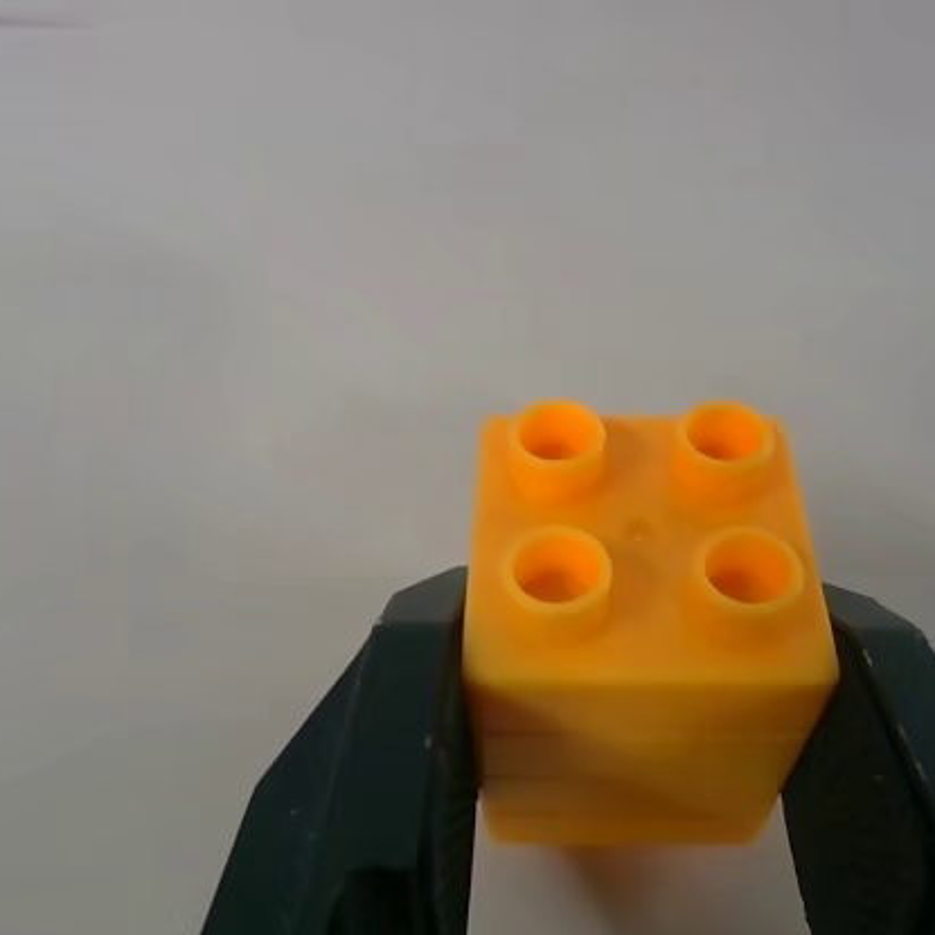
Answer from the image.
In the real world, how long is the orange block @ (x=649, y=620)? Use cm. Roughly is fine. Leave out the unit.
4
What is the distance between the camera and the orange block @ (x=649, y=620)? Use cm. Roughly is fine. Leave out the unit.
8
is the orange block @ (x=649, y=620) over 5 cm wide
No.
